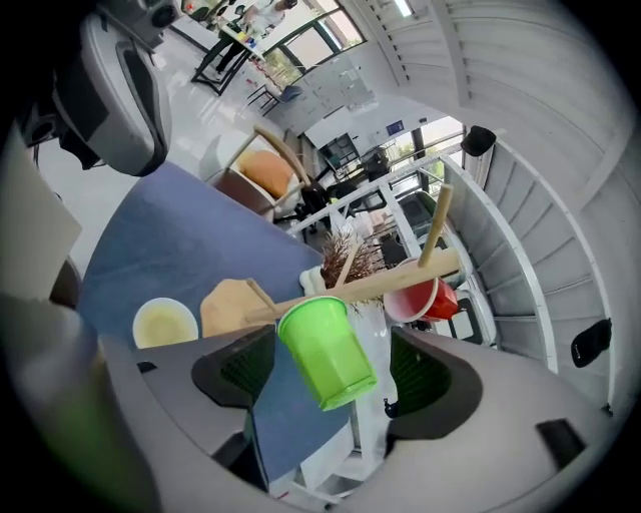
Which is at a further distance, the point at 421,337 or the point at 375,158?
the point at 375,158

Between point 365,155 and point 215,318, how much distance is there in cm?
448.0

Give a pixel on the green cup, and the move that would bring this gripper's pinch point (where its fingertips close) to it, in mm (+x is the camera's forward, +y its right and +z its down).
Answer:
(323, 346), offset (0, 3, 18)

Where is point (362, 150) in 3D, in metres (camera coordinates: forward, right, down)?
(3.451, 0.875, -2.716)

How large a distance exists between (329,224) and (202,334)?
1376mm

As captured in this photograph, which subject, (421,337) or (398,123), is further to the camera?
(398,123)

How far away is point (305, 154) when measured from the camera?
252.8 cm

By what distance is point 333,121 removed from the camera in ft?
8.44

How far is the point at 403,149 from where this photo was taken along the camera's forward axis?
12.018 ft

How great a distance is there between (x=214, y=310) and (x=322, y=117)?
3.71 meters

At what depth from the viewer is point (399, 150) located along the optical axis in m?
3.67

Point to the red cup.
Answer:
(428,300)

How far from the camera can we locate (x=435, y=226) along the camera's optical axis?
0.09 m

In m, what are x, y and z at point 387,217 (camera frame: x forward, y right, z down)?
(5.258, 2.144, -1.353)

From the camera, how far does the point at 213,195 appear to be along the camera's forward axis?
0.28 m

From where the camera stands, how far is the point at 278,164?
120.1 centimetres

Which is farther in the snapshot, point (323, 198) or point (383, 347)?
point (323, 198)

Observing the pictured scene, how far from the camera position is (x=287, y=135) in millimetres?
2470

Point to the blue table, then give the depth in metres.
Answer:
(191, 240), 0.221 metres

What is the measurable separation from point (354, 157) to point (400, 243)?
332.2 cm

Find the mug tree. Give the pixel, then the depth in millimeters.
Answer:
(401, 281), 126 millimeters
